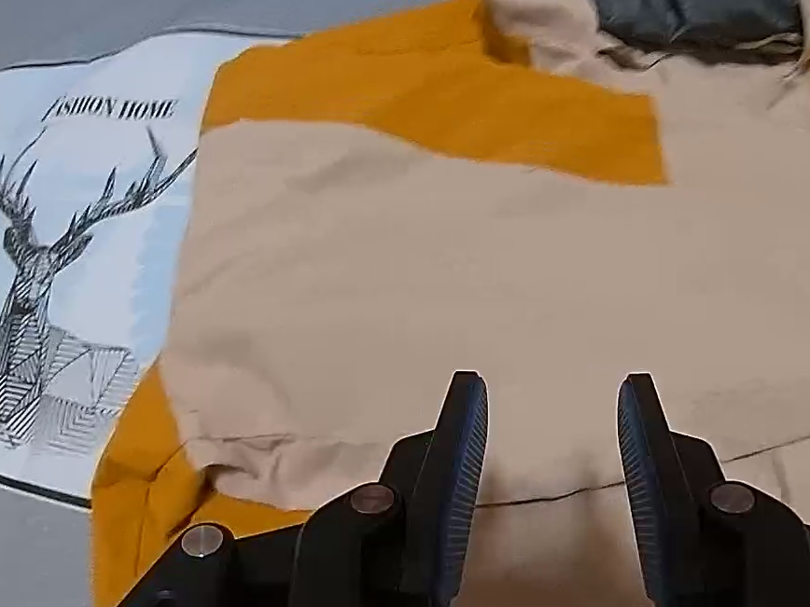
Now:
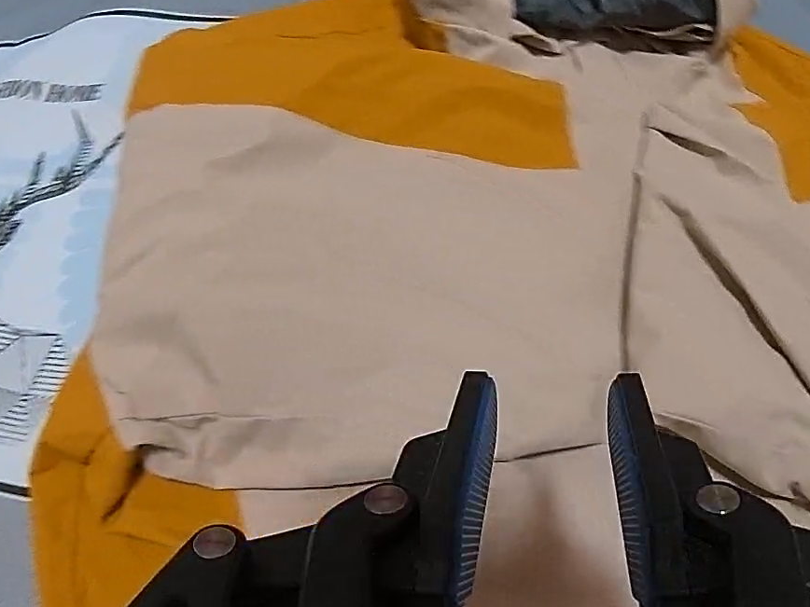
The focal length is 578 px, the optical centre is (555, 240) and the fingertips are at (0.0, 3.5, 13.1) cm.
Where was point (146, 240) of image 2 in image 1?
[220, 257]
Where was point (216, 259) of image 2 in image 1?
[293, 278]
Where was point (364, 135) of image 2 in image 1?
[447, 151]
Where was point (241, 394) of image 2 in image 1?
[319, 416]
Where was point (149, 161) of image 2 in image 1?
[224, 178]
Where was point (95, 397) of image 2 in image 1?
[165, 415]
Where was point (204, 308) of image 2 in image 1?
[280, 327]
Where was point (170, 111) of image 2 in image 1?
[245, 127]
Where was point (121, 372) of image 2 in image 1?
[193, 391]
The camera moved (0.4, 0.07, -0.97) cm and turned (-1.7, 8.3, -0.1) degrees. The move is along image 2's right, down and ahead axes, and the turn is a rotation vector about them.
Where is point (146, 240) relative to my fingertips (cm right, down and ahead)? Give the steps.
Same point in image 1: (220, 257)
Lens distortion: too large to triangulate
Depth by eye ≈ 21.2 cm
Right of the camera ≈ -18.3 cm
Down from the camera ≈ 0.0 cm
From the fingertips = (right, down, depth) − fingertips = (-18.3, 0.0, 21.2) − (0.0, 3.5, 13.1) = (-18.3, -3.5, 8.1) cm
Between the fingers? no
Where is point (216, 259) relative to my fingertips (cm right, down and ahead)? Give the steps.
Same point in image 1: (293, 278)
Lens distortion: too large to triangulate
Depth by eye ≈ 22.1 cm
Right of the camera ≈ -14.8 cm
Down from the camera ≈ 0.9 cm
From the fingertips = (right, down, depth) − fingertips = (-14.8, 0.9, 22.1) − (0.0, 3.5, 13.1) = (-14.8, -2.6, 9.0) cm
Between the fingers? no
